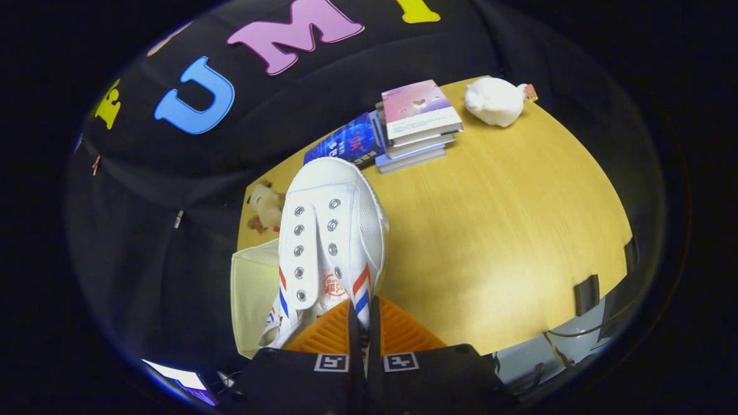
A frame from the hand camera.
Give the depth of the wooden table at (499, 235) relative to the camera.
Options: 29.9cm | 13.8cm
29.9cm
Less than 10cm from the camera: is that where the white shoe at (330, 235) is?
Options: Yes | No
No
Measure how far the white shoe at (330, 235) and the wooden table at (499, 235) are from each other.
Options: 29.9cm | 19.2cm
29.9cm
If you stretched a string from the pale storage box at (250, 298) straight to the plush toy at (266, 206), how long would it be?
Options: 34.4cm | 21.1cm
34.4cm
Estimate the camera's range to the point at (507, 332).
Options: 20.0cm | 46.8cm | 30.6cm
20.0cm
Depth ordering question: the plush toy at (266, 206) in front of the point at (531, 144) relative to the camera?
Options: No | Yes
No
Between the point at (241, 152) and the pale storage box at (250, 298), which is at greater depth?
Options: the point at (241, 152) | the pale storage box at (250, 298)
the point at (241, 152)
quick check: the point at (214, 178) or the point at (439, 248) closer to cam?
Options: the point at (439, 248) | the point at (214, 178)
the point at (439, 248)
